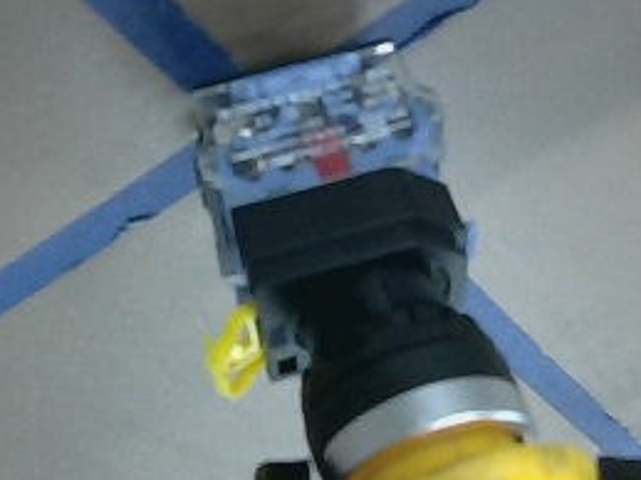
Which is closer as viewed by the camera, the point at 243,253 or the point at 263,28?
the point at 243,253

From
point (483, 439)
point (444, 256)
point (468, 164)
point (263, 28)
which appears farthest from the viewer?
point (468, 164)

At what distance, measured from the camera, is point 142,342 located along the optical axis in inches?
9.51

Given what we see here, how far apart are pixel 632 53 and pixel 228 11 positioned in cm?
8.0

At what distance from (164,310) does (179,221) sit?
2.7cm

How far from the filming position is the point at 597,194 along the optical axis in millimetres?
246

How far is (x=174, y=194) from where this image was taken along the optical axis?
0.21m

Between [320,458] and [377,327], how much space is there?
0.058 feet

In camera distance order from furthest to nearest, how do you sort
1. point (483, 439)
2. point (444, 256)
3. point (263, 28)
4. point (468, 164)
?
point (468, 164) > point (263, 28) > point (444, 256) > point (483, 439)

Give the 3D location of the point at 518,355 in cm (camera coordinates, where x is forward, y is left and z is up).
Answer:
(29.1, -5.0, -2.9)

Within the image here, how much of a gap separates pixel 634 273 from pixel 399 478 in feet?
0.51

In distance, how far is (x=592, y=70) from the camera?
21.4 centimetres

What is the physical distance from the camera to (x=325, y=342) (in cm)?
14.7

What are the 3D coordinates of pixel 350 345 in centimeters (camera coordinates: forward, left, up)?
(14.2, -0.4, -1.3)

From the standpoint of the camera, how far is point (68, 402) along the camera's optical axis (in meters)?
0.25

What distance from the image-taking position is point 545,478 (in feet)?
0.44

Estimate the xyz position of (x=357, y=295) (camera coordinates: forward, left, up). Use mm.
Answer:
(150, -5, -7)

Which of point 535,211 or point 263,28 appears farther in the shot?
point 535,211

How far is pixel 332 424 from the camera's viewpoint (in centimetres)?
14.1

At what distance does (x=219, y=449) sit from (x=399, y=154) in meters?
0.14

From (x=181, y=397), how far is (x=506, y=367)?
12.9cm

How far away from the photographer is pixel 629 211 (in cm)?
25.5
